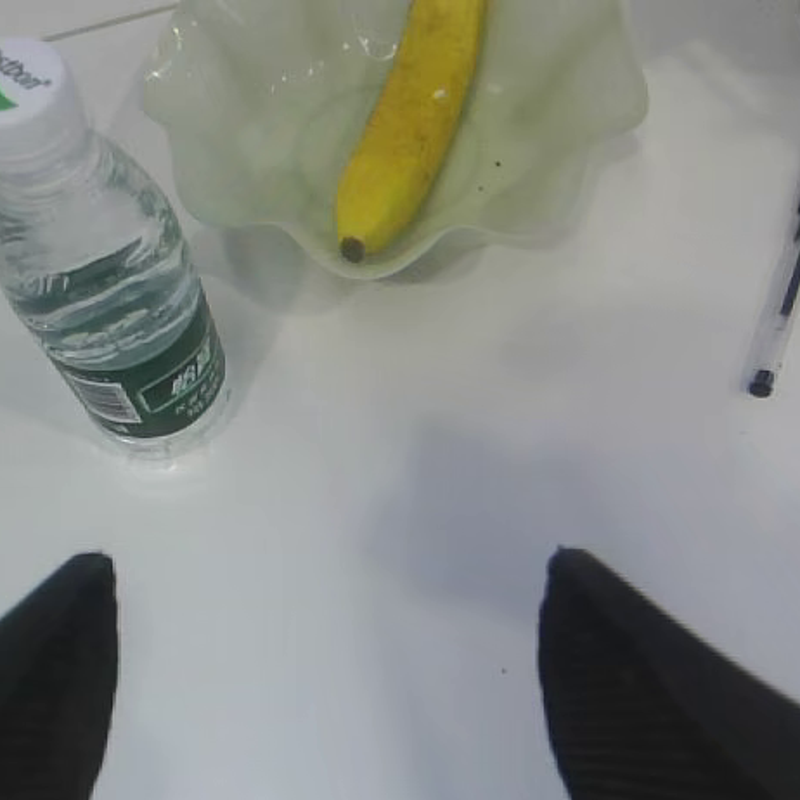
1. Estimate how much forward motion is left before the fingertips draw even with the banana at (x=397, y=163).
276 millimetres
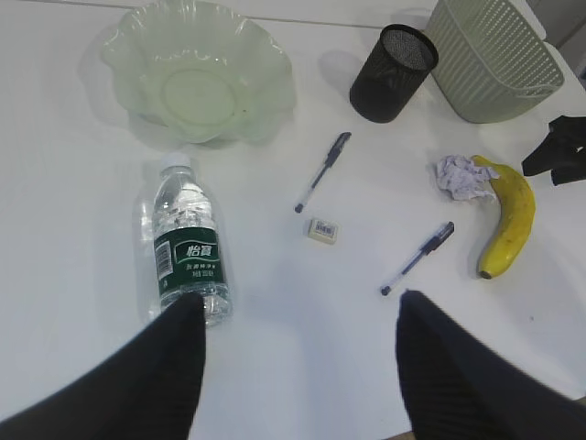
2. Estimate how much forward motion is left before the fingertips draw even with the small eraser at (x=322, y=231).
364 millimetres
